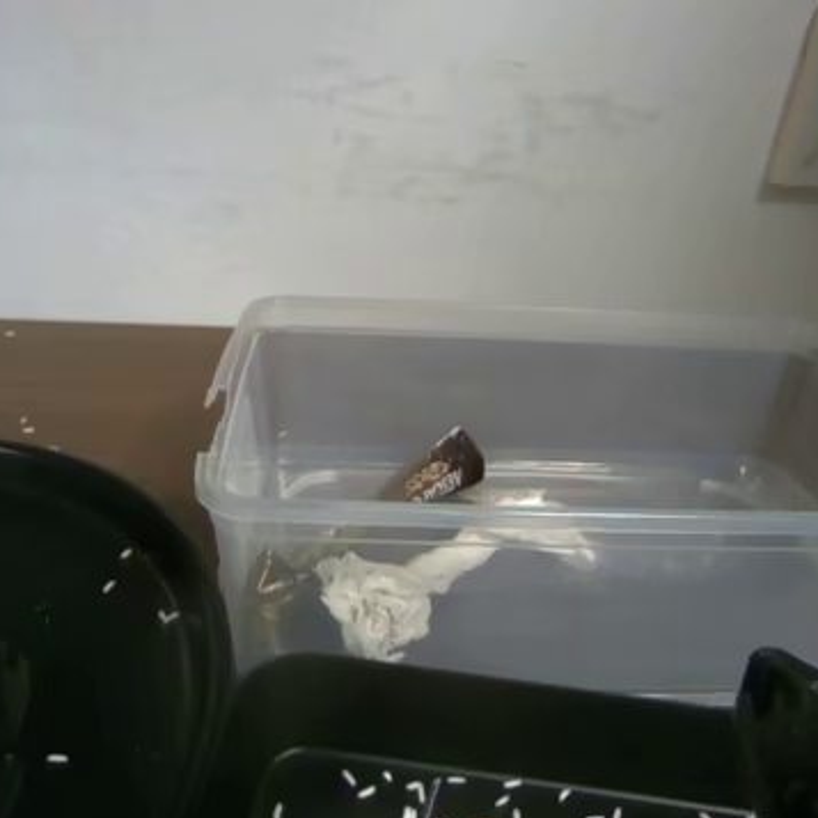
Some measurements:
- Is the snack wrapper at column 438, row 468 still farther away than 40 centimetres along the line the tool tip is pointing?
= no
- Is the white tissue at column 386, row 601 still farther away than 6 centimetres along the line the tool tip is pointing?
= yes
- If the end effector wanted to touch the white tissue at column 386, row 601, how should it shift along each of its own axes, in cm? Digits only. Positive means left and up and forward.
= -0.2, -10.4, 14.4
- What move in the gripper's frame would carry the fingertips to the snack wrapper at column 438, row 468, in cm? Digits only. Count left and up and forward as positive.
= -3.0, -11.9, 27.1
